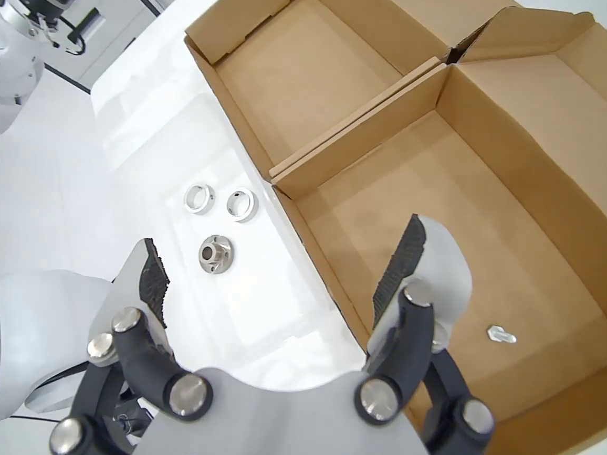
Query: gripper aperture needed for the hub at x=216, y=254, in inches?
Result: 1.9 in
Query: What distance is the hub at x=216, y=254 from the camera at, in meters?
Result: 0.340 m
